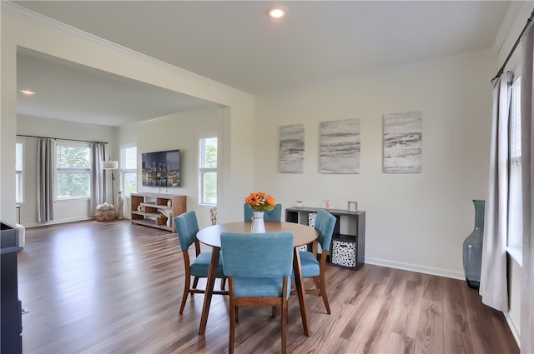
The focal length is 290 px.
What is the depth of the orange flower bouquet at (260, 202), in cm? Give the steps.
Edges: (244, 201), (276, 201)
Actual size ~ 27.4 cm
Apparent size = 276 - 244 = 32 px
Depth = focal length * actual size / apparent size = 290 * 27.4 / 32 = 248.3 cm
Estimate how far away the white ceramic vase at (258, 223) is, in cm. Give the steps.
Edges: (258, 211), (258, 233)
Actual size ~ 19.1 cm
Apparent size = 233 - 211 = 22 px
Depth = focal length * actual size / apparent size = 290 * 19.1 / 22 = 251.8 cm
